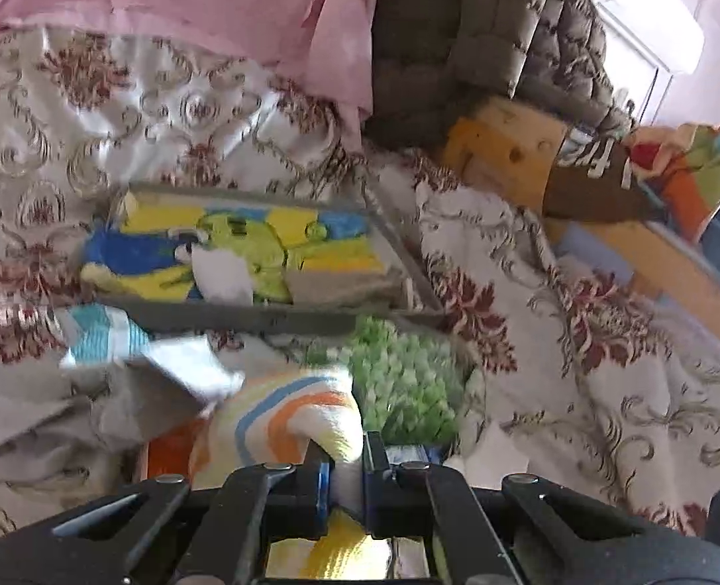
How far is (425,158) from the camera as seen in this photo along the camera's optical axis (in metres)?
0.84

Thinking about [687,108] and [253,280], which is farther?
[687,108]

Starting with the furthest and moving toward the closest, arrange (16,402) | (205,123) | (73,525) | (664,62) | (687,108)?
(687,108) → (664,62) → (205,123) → (16,402) → (73,525)

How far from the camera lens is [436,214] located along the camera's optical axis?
0.69 m

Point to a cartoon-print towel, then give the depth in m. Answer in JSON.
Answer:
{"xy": [234, 246], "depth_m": 0.588}

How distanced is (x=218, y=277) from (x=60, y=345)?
19.1 cm

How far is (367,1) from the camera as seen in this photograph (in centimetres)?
84.0

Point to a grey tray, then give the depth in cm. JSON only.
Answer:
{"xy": [268, 323], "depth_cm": 46.1}

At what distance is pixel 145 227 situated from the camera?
562 millimetres

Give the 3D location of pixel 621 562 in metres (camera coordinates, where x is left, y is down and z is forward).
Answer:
(-0.040, 0.039, 0.059)

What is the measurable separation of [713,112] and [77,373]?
10.574 feet

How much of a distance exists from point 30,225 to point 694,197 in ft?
2.76

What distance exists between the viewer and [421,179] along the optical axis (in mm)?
776

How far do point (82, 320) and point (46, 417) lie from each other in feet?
0.29

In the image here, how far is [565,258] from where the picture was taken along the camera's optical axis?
65.6cm

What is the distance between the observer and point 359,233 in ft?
2.29

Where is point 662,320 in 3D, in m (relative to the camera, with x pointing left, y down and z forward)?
(-0.379, 0.029, 0.539)

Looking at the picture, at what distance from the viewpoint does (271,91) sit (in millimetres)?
765

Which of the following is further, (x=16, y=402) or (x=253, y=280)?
(x=253, y=280)
